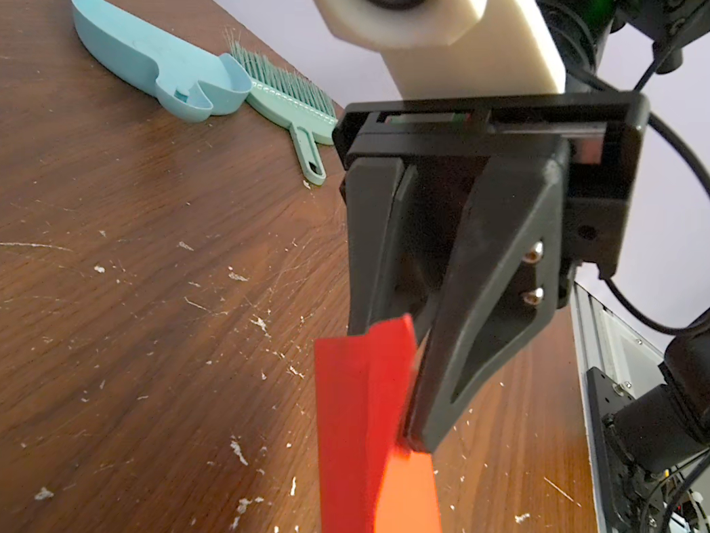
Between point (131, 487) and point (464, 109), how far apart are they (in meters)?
0.19

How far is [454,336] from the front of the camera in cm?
12.4

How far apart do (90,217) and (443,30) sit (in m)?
0.23

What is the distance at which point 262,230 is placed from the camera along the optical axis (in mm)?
349

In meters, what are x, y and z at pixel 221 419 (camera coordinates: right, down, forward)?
(-0.067, 0.073, 0.222)

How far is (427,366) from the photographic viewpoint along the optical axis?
0.403ft

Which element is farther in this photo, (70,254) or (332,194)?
(332,194)

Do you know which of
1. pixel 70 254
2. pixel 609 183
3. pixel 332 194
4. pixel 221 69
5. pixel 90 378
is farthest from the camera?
pixel 221 69

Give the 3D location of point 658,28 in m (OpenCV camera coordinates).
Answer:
(0.122, -0.087, 0.199)

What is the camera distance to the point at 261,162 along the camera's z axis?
0.41 metres

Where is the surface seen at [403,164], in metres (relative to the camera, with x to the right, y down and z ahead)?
(0.016, -0.029, 0.156)

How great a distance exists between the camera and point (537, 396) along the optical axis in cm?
40.0

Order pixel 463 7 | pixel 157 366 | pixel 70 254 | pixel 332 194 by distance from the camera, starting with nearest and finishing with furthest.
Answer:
pixel 463 7 < pixel 157 366 < pixel 70 254 < pixel 332 194

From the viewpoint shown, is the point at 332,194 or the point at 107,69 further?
the point at 332,194

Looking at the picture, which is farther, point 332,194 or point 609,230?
point 332,194

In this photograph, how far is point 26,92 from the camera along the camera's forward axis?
0.32 m

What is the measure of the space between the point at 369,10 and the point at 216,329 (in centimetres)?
18.7

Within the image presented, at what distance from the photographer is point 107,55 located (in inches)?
14.71

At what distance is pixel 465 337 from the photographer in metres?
0.12

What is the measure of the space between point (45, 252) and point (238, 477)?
145 mm

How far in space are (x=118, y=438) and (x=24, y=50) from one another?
0.28m

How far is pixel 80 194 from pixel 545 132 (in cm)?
25.5

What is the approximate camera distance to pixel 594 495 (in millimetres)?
349
